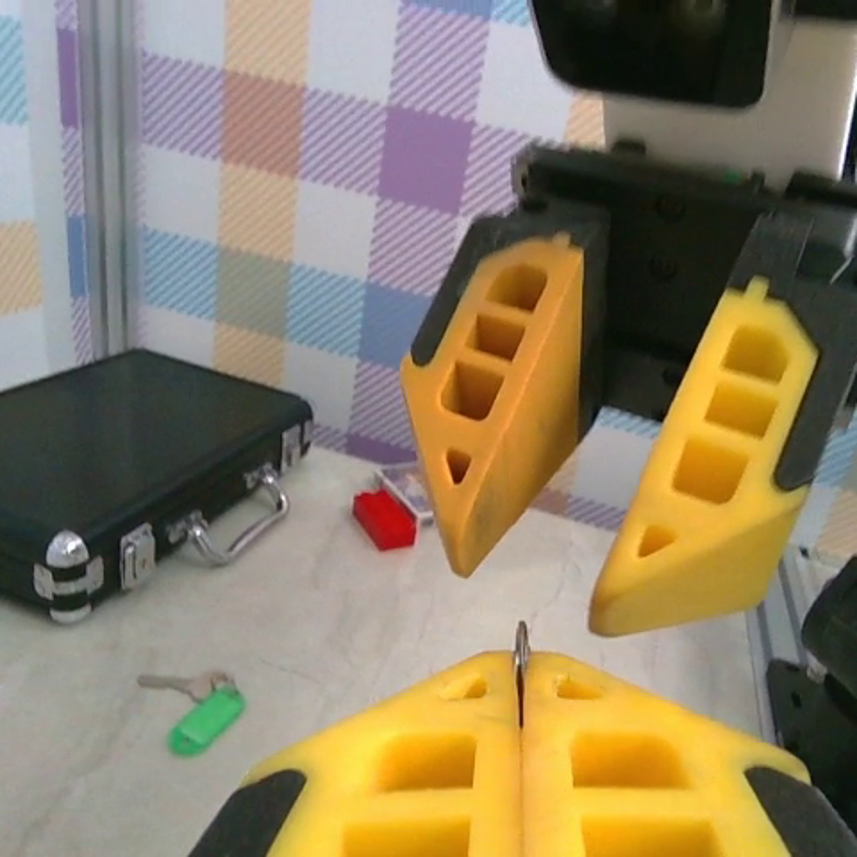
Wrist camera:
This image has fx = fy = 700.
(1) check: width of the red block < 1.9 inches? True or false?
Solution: true
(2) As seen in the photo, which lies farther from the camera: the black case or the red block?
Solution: the red block
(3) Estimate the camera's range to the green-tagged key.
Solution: 15.9 inches
